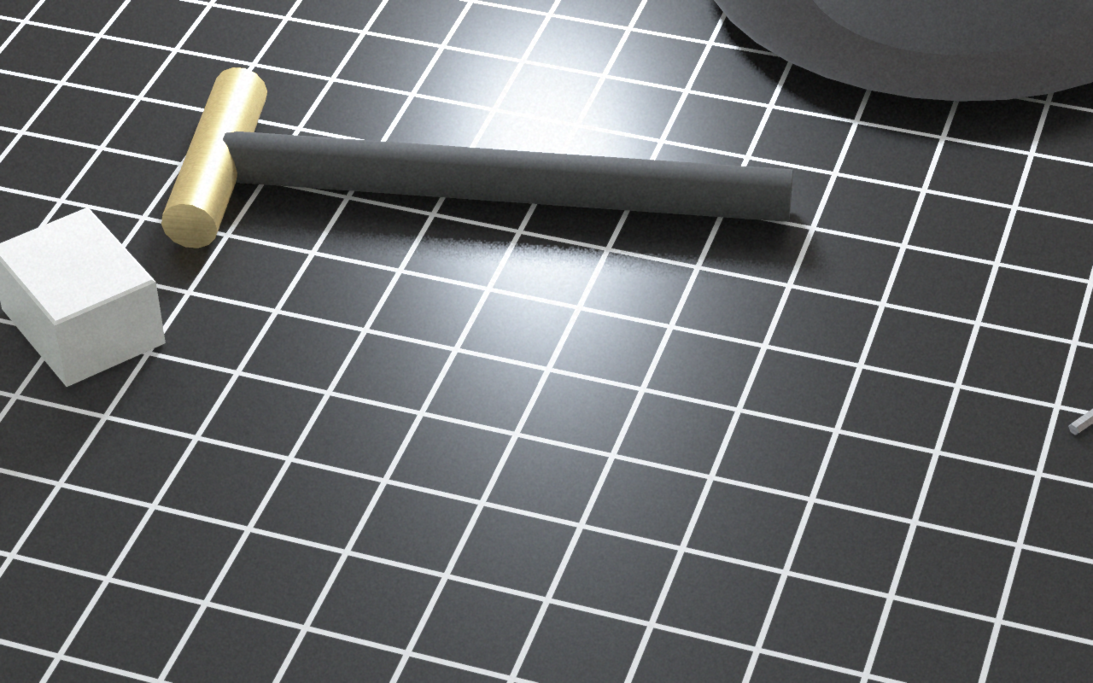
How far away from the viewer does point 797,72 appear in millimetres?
1311

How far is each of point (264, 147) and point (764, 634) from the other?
0.371 meters

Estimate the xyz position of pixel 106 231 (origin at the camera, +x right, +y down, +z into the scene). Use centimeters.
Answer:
(-20.0, -5.0, 116.1)

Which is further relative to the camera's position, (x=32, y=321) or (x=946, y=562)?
(x=32, y=321)

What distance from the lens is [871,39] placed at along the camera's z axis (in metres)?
1.324

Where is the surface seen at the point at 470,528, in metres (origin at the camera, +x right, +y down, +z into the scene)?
(-0.032, 0.079, 1.071)

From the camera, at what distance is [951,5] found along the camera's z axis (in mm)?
1346

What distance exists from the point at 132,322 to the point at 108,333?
0.041ft

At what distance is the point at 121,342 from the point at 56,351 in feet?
0.100

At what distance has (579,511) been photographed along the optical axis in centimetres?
107.8

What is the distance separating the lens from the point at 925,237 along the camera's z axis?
3.967ft

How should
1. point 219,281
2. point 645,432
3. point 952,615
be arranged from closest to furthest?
point 952,615
point 645,432
point 219,281

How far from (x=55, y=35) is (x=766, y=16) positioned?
0.374 m

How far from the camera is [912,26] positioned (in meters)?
1.333

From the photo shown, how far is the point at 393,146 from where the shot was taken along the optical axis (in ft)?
4.029

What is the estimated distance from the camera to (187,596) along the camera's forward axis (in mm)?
1045

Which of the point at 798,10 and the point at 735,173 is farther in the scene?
the point at 798,10

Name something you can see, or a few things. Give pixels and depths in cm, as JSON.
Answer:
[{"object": "hammer", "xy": [440, 172], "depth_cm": 122.0}]
